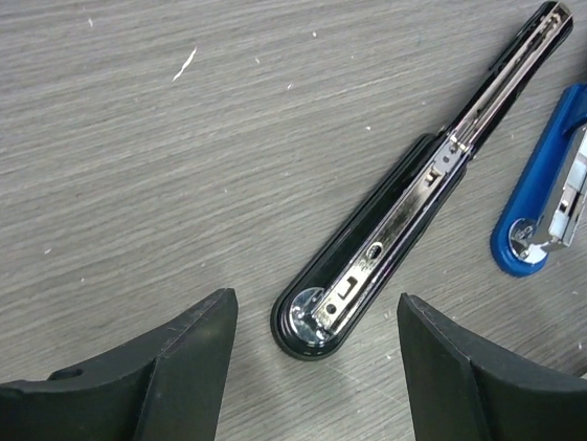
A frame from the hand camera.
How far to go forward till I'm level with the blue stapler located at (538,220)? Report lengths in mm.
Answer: Around 89 millimetres forward.
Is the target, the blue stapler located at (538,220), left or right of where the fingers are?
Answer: Right, that's it.
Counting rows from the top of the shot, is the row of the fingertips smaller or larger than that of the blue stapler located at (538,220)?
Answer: The row number is larger for the fingertips.
